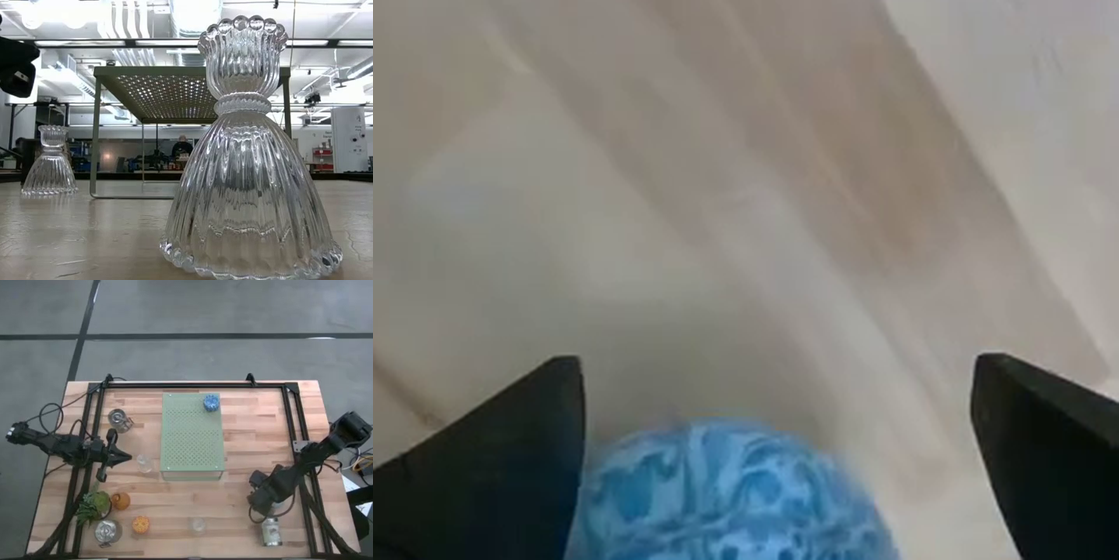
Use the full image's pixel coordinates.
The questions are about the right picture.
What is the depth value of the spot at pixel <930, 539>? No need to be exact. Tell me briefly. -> 15 cm or so.
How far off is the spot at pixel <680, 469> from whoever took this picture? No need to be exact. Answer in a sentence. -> It's about 10 cm away.
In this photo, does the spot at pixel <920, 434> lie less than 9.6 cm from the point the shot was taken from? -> Nope.
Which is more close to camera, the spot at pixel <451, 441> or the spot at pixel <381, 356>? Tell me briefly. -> the spot at pixel <451, 441>
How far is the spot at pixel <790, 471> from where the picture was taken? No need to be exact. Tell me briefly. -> Close to 11 cm.
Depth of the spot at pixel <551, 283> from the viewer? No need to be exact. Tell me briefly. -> Roughly 12 cm.
